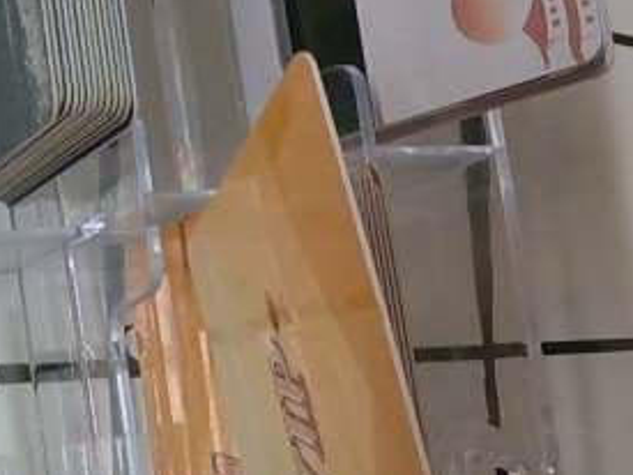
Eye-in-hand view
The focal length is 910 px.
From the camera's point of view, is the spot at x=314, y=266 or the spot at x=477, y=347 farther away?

the spot at x=477, y=347

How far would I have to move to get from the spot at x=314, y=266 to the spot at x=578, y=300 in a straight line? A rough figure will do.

0.19m

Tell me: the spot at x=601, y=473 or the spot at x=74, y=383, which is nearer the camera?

the spot at x=74, y=383

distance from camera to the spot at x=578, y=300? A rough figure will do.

0.26m

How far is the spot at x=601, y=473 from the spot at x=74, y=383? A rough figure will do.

0.15m

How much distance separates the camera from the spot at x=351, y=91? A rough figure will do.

0.13m

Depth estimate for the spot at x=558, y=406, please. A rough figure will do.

0.25m

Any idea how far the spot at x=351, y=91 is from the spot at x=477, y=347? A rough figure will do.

0.13m

